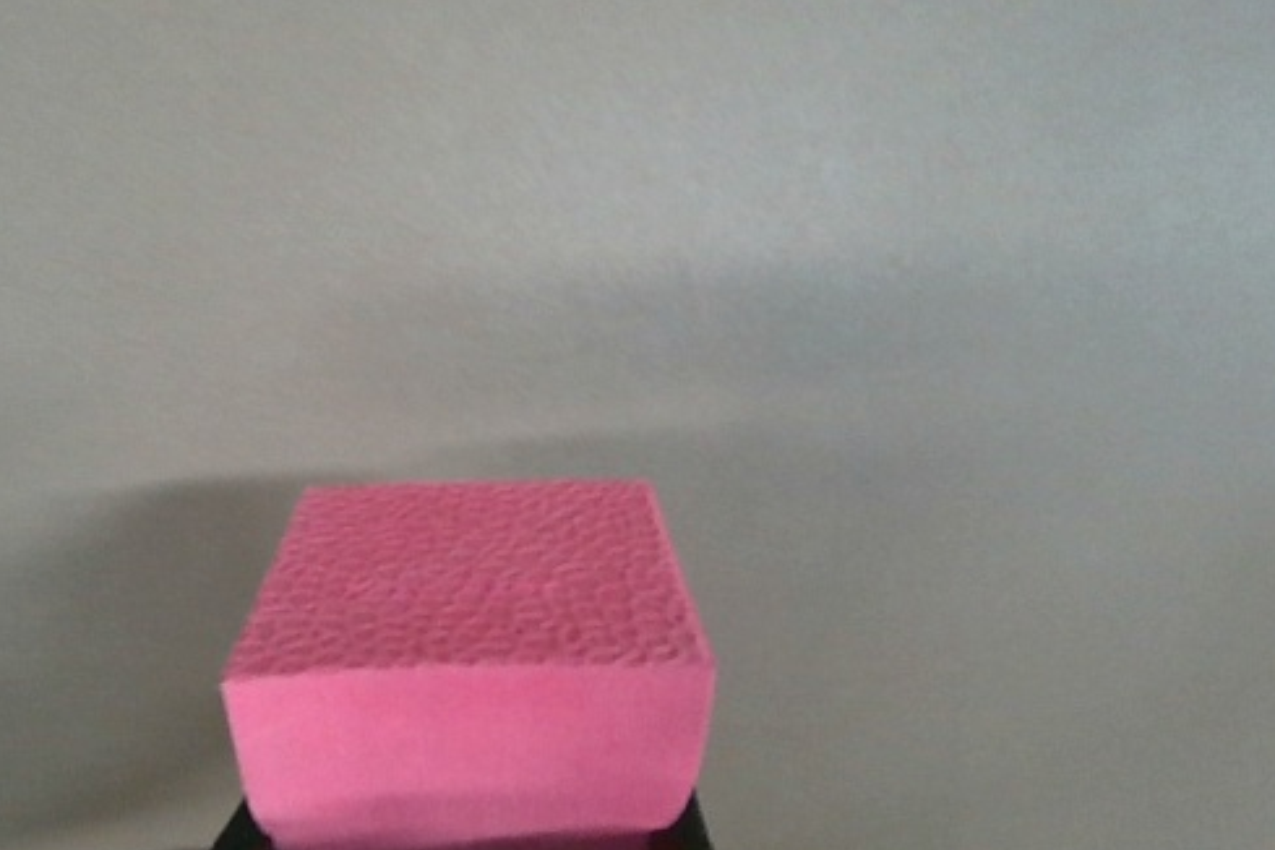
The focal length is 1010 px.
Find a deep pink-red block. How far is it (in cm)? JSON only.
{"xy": [470, 668], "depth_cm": 11.9}
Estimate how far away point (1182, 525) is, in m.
0.34
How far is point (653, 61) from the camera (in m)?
0.26
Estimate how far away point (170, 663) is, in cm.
23.9
